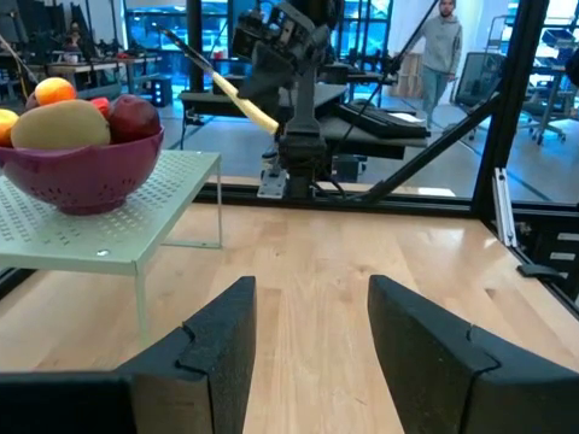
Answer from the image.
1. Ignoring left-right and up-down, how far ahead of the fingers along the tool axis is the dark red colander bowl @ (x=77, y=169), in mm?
Roughly 199mm
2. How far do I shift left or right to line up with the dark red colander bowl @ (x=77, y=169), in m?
Left by 0.163m
